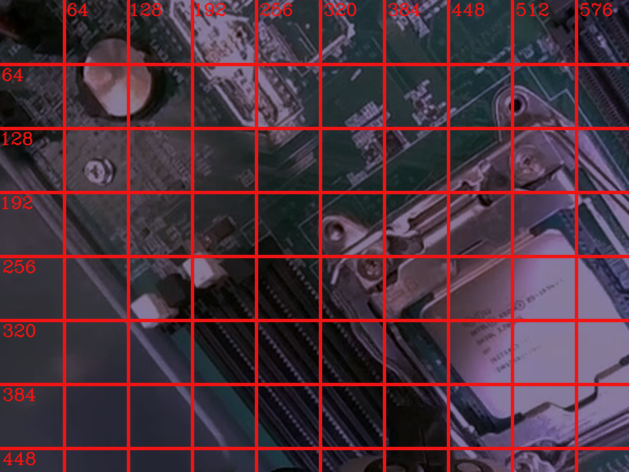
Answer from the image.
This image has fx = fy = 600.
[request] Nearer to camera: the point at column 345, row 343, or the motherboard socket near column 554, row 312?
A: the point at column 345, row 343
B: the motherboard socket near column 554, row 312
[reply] B
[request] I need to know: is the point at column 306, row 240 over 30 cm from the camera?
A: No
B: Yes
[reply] A
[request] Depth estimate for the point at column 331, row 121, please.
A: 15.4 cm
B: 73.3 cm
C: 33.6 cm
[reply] A
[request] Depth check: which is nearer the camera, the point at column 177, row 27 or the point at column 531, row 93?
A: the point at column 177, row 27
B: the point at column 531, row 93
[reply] B
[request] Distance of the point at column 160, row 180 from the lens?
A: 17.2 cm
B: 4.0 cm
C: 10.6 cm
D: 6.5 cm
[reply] A
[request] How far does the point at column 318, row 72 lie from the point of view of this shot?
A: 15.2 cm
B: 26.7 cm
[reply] A
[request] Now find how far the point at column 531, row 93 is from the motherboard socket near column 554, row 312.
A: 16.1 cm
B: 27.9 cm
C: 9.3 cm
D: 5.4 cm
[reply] D
